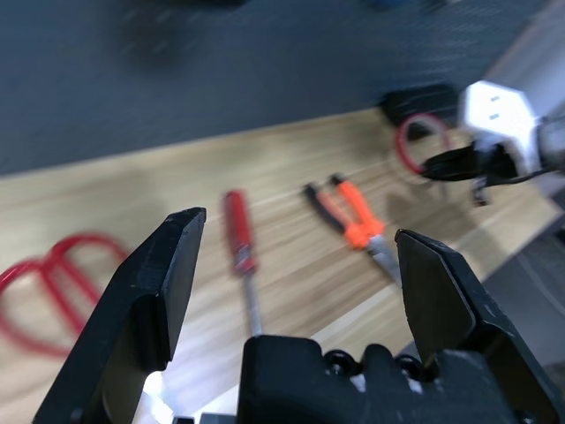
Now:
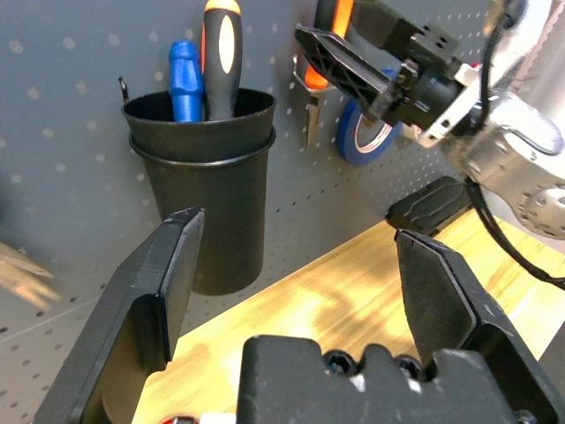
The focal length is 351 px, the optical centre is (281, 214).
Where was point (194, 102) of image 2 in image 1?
out of view
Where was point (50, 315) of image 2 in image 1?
out of view
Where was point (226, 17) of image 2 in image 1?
out of view
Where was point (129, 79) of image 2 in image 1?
out of view
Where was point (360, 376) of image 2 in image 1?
on the gripper
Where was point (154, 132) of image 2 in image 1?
out of view
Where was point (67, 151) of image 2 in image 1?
out of view
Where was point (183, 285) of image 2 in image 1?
on the gripper
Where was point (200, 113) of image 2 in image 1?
out of view
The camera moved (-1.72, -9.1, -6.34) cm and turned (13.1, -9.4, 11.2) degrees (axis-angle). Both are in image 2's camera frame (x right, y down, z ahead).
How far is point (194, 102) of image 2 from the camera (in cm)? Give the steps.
Match in image 1: out of view, so can't triangulate
Estimated depth ≈ 20.9 cm
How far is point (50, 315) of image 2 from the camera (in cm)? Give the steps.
Match in image 1: out of view, so can't triangulate
Estimated depth ≈ 26.1 cm
